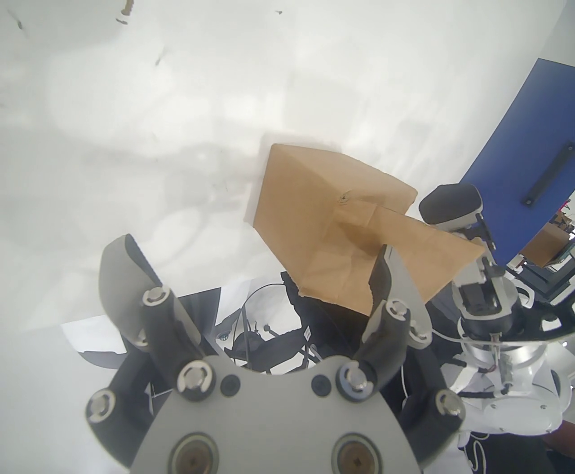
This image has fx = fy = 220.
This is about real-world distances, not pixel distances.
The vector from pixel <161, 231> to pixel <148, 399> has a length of 116 mm.
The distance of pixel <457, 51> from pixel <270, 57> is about 212 mm.
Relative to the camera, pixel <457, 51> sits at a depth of 193 mm.
